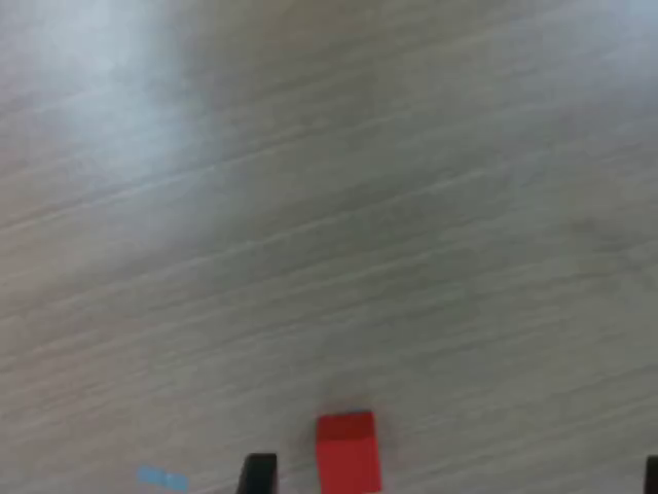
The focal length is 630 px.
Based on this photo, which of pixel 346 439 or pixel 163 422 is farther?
pixel 163 422

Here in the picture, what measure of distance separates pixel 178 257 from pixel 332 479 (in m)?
0.11

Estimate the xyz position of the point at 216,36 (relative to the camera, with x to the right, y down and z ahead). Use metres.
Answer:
(-0.046, -0.087, 0.260)

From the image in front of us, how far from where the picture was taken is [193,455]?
287mm

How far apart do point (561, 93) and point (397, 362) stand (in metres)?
0.13

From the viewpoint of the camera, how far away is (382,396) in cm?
28.2

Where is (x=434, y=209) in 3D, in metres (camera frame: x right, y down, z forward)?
(0.046, -0.017, 0.269)

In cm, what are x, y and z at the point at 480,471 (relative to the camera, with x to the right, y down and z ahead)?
(6.9, 10.0, 28.6)

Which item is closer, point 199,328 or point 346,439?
point 346,439

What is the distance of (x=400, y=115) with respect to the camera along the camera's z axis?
264 millimetres

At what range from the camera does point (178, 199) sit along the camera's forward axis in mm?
270

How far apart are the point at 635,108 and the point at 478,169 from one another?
0.07 metres

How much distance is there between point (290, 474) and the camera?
0.944ft

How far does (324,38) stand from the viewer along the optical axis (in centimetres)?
26.0

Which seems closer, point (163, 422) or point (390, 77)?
point (390, 77)

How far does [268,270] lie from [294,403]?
0.06m

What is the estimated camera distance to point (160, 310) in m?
0.28

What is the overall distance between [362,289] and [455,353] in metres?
0.05

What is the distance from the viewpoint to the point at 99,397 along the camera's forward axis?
0.28 metres

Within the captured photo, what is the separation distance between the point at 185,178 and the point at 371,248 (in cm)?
8.5

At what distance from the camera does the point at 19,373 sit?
0.28 m
